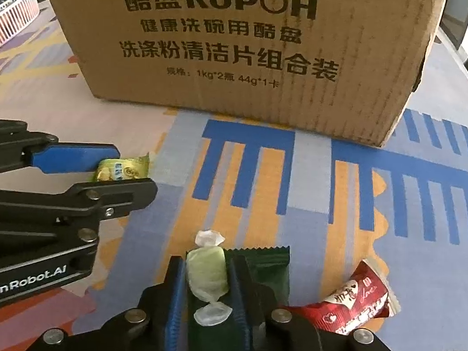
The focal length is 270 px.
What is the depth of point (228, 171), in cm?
16.4
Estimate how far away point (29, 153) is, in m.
0.128
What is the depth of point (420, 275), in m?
0.114
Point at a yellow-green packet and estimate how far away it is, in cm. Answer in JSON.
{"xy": [110, 169], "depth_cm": 15.4}
